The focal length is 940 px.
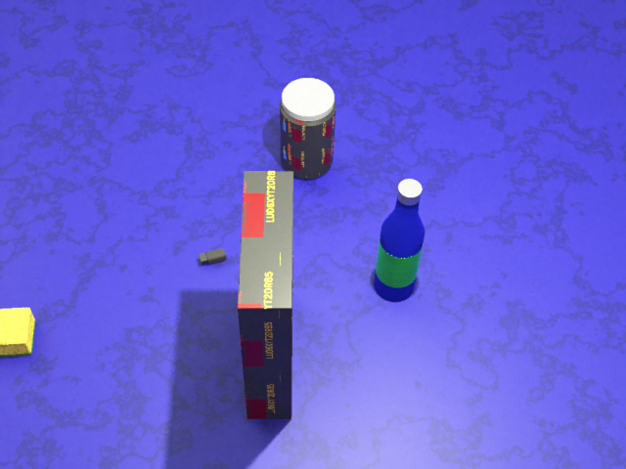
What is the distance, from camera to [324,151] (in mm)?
1464

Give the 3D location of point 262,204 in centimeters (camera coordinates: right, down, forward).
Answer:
(-6.0, -3.5, 111.7)

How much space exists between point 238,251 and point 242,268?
0.364m

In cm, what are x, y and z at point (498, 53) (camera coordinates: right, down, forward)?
(33.1, -32.4, 168.8)

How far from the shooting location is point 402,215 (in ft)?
4.049

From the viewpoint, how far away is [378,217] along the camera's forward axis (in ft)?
4.821

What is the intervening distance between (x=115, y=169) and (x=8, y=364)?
0.368 meters

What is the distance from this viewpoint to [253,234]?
1092mm

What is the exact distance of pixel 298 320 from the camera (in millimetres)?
1358

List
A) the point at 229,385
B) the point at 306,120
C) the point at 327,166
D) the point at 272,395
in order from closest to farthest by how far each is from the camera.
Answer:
the point at 272,395
the point at 229,385
the point at 306,120
the point at 327,166

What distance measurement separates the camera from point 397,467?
1233mm

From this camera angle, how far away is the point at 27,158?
1.524 m

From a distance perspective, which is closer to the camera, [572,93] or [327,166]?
[327,166]

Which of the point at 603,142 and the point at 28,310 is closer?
the point at 28,310

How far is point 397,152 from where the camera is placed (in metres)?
1.547

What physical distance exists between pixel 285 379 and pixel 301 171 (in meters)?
0.422

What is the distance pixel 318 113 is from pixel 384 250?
241mm

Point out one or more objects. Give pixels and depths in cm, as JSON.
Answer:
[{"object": "jar", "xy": [307, 128], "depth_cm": 140.6}, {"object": "box", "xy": [266, 293], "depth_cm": 104.5}]
